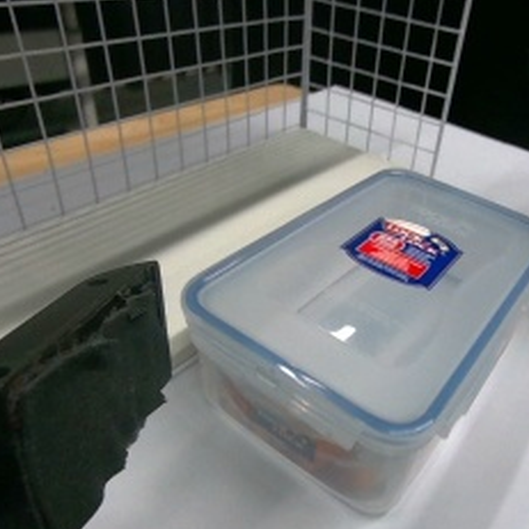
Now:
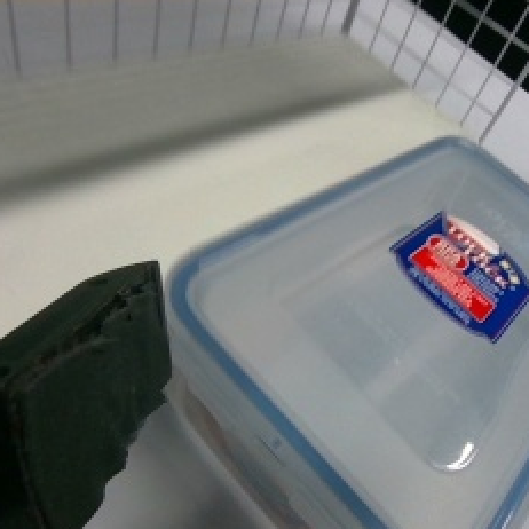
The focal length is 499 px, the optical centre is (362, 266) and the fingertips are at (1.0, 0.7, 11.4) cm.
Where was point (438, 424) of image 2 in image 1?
[391, 344]
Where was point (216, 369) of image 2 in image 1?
[224, 337]
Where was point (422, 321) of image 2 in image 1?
[371, 285]
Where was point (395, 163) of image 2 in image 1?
[341, 195]
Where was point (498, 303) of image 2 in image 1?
[431, 264]
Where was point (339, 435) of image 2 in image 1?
[315, 359]
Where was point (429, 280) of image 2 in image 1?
[373, 260]
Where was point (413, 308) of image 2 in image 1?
[363, 279]
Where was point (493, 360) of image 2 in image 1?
[430, 300]
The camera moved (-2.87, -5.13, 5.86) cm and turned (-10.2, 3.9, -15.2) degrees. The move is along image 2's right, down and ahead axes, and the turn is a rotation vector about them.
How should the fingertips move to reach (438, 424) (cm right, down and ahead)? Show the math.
Match in image 1: (391, 344)
Lens distortion: small
Without the rotation = (391, 344) rotated by (10.2, -3.9, 15.2) degrees = (348, 256)
Parallax in y = 256 − 424 = -168 px
Pixels from centre = 256 − 266 = -10 px
Depth = (focal length × move down − pixels from centre × move ahead) / parallax = (499 × (-5.13) − (-10) × 5.86) / (-168) = (-2559.87 − (-58.6)) / (-168) = -2501.27 / (-168) = 14.9 cm
Right of the camera = (x − centre x) × depth / focal length = (438 − 362) × 14.9 / 499 = 2.3 cm
Down from the camera = (y − centre y) × depth / focal length = (424 − 266) × 14.9 / 499 = 4.7 cm
Offset = (right, down, depth) − fingertips = (2.3, 4.7, 14.9) − (1.0, 0.7, 11.4) = (1.3, 4.0, 3.5) cm
Between the fingers? no
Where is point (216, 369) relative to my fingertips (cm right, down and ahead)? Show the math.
Match in image 1: (224, 337)
Lens distortion: small
Without the rotation = (224, 337) rotated by (10.2, -3.9, 15.2) degrees = (185, 205)
Parallax in y = 205 − 369 = -164 px
Pixels from centre = 205 − 266 = -61 px
Depth = (focal length × move down − pixels from centre × move ahead) / parallax = (499 × (-5.13) − (-61) × 5.86) / (-164) = (-2559.87 − (-357.46)) / (-164) = -2202.41 / (-164) = 13.4 cm
Right of the camera = (x − centre x) × depth / focal length = (216 − 362) × 13.4 / 499 = -3.9 cm
Down from the camera = (y − centre y) × depth / focal length = (369 − 266) × 13.4 / 499 = 2.8 cm
Offset = (right, down, depth) − fingertips = (-3.9, 2.8, 13.4) − (1.0, 0.7, 11.4) = (-4.9, 2.1, 2.0) cm
Between the fingers? no
